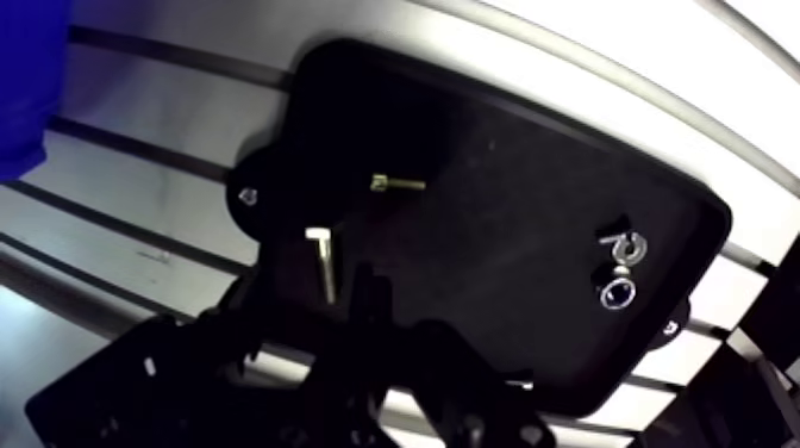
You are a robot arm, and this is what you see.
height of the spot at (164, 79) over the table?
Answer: roughly 0.000 m
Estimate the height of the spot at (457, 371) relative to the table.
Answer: roughly 0.099 m
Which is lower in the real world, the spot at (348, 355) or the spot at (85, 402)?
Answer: the spot at (348, 355)
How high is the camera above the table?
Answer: roughly 0.178 m
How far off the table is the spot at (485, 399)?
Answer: roughly 0.110 m
